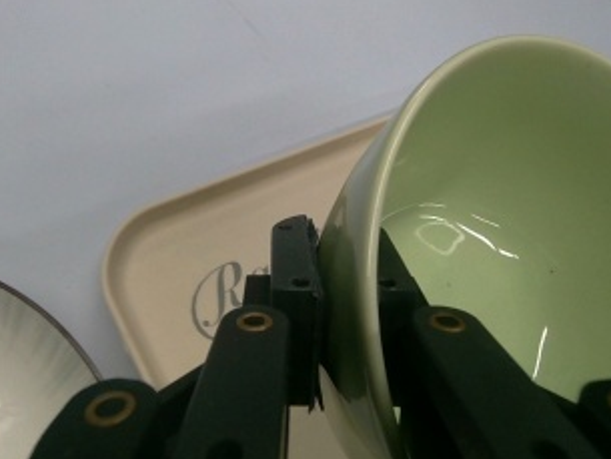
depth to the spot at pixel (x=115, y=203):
19.7 cm
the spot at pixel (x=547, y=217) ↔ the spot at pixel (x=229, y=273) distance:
12.9 cm
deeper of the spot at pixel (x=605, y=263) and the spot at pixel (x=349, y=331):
The spot at pixel (x=605, y=263)
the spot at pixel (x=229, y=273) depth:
19.8 cm
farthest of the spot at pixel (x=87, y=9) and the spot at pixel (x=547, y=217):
The spot at pixel (x=87, y=9)
